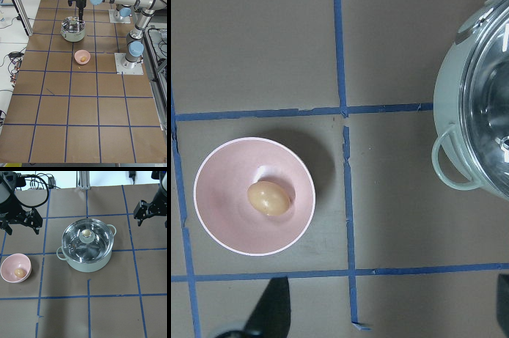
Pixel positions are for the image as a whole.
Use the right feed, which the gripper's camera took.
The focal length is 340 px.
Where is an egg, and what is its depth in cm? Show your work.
Position in the image: (268, 198)
Edges: (254, 183), (284, 213)
Size in pixels = √((284 − 254)² + (213 − 183)²) = 42 px
Actual size ≈ 5.6 cm
Depth = focal length × actual size ÷ size in pixels = 340 × 5.6 ÷ 42 = 45.3 cm
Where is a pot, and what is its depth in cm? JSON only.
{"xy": [450, 81], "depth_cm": 37.6}
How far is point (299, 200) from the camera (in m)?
0.471
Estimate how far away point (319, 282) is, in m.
0.506
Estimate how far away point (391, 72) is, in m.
0.461
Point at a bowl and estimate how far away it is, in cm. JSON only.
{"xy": [219, 224], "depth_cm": 44.2}
